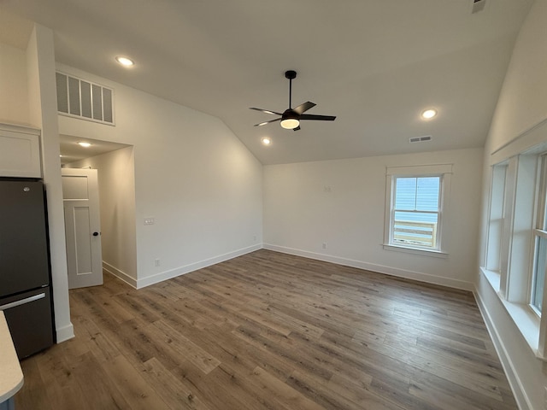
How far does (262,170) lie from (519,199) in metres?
5.06

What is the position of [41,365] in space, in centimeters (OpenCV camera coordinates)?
(-220, 152, 210)

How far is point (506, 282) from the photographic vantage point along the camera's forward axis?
2.21 m

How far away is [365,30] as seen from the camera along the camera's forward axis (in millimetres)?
2182

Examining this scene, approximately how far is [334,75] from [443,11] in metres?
1.24

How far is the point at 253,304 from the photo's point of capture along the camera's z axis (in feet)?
10.7

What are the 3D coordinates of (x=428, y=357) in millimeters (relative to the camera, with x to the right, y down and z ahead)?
(1555, 1529, 2223)

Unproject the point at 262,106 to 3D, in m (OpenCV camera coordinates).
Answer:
(-0.19, -1.72, 3.87)

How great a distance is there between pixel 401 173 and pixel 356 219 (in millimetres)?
1265

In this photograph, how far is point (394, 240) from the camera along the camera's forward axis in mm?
4531

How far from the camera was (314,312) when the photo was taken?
10.0 ft

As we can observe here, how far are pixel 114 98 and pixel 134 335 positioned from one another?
3246 millimetres

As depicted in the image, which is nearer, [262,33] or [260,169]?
[262,33]

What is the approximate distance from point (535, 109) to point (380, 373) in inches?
101

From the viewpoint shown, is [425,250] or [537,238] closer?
[537,238]

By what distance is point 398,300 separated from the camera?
11.2ft

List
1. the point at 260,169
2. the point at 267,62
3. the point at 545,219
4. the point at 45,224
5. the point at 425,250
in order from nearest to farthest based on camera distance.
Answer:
1. the point at 545,219
2. the point at 45,224
3. the point at 267,62
4. the point at 425,250
5. the point at 260,169

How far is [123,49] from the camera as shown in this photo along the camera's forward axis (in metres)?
2.56

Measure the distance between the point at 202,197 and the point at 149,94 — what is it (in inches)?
79.2

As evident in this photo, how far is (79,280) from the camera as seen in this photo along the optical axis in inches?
149

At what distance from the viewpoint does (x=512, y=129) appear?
2.23m

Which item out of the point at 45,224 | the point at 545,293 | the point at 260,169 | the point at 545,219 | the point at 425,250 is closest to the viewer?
the point at 545,293

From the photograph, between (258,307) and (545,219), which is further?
(258,307)
